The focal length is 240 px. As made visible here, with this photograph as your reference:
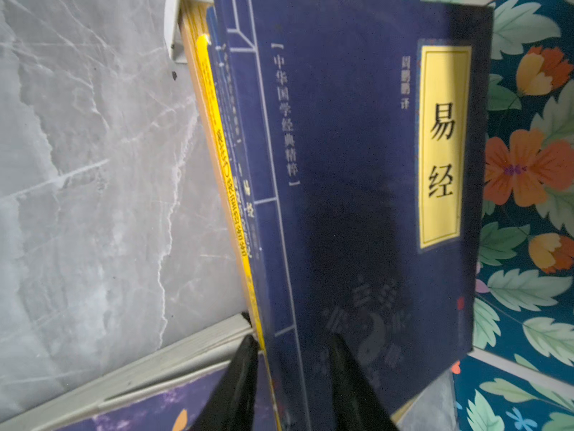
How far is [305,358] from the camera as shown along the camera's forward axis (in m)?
0.10

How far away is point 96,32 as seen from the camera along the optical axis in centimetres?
12.4

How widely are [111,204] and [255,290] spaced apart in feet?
0.30

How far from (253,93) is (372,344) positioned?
11.9 cm

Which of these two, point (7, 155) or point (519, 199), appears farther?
point (519, 199)

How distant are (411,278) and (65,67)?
201mm

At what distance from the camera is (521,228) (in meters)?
0.25

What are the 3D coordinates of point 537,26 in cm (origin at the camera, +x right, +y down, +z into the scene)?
(21.6, -15.4, 20.0)

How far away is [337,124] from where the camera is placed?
9.7 cm

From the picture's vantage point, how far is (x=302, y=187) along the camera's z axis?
0.10 metres

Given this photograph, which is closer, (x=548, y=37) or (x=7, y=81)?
(x=7, y=81)

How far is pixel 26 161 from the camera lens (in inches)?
4.47

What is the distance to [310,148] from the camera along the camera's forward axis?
0.09m

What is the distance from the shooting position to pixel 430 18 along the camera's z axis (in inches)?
4.11

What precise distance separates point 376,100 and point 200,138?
0.344 ft

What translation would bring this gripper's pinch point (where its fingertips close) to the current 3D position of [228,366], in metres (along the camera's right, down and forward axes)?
(-0.018, -0.005, -0.022)

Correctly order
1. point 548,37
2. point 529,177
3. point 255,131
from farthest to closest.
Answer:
point 529,177
point 548,37
point 255,131

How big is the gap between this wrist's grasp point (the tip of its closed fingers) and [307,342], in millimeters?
12

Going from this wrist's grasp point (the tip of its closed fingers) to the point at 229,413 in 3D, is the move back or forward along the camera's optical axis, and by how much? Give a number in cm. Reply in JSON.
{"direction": "back", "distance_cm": 3.6}

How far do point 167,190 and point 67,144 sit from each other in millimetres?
48

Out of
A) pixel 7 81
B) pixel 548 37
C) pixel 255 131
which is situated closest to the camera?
pixel 255 131

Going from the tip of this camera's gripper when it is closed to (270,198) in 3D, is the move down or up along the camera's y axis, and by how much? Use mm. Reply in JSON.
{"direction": "up", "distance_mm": 53}

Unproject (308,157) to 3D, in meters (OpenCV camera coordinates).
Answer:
(0.009, -0.021, 0.094)

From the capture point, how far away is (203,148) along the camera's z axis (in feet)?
0.50

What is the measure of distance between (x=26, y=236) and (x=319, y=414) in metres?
0.15

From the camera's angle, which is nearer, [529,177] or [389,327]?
[389,327]

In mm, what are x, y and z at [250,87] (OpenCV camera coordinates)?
(-12, -41, 81)
